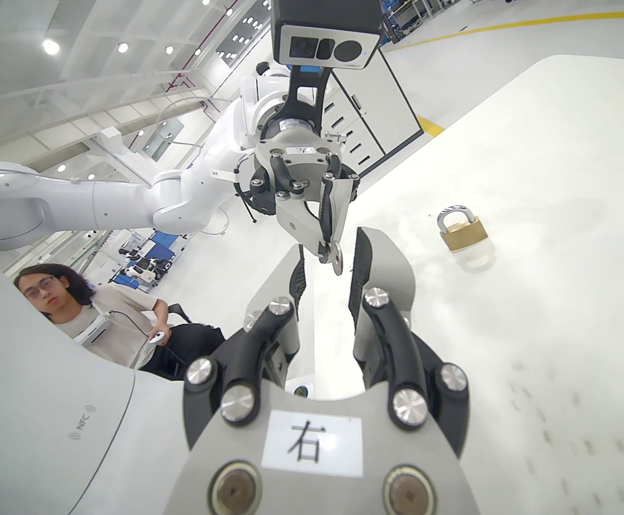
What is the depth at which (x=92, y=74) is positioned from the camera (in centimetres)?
333.1

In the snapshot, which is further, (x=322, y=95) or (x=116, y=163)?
(x=116, y=163)

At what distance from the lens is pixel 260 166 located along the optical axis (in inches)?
7.31

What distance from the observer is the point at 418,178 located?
0.43 metres

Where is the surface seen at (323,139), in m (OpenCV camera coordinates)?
(0.012, -0.093, 0.210)

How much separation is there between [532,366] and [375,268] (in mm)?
186

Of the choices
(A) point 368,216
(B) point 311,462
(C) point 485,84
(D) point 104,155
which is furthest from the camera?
(D) point 104,155

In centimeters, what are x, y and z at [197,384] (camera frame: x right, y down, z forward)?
(-3.3, 4.1, 6.6)

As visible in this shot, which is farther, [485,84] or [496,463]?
[485,84]

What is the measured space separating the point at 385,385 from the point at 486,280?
23.6 centimetres

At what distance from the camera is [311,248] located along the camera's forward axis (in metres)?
0.14

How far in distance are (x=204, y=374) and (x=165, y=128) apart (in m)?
5.95

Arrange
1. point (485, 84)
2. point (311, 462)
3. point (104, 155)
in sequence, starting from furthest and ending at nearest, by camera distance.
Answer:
point (104, 155)
point (485, 84)
point (311, 462)

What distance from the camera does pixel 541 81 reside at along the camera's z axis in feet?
1.13

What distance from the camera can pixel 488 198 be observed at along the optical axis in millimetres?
294

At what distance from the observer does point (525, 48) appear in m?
1.62

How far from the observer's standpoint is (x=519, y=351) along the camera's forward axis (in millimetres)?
181

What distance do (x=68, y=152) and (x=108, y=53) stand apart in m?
1.66

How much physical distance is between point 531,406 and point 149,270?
17.096ft

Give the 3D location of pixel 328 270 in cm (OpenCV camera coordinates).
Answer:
(3.5, 5.2, 45.3)

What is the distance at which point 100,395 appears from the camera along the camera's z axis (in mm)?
279

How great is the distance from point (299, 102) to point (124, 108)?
5709 millimetres

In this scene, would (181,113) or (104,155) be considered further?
(181,113)
